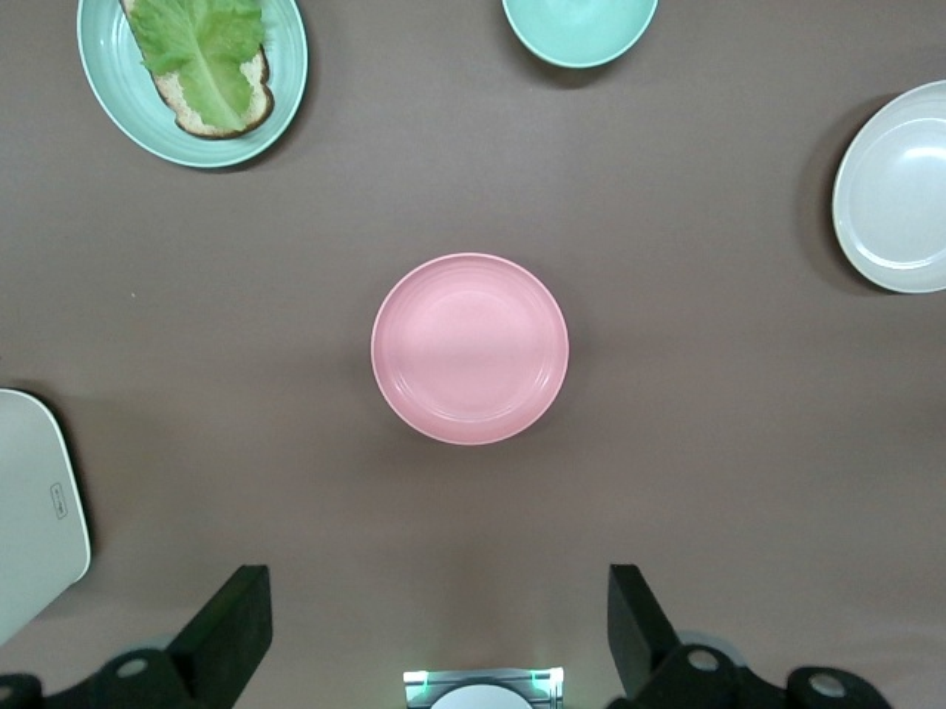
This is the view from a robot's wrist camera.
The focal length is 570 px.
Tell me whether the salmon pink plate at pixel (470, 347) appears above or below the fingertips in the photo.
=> above
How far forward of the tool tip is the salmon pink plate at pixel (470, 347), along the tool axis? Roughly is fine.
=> 44 cm
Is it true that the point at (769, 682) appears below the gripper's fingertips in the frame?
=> yes
